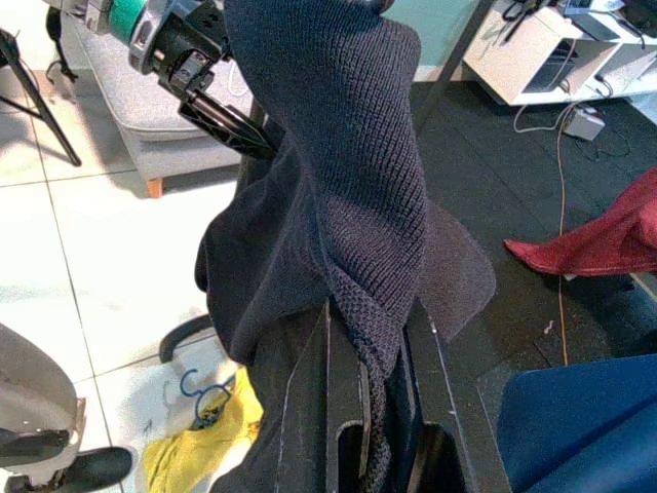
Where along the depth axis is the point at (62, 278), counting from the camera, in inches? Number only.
36.1

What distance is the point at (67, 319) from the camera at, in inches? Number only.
34.4

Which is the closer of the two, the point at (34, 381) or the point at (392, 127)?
point at (392, 127)

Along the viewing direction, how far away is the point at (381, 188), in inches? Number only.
3.3

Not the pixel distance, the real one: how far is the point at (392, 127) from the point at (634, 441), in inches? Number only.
13.2

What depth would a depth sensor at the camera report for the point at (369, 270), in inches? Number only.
3.2

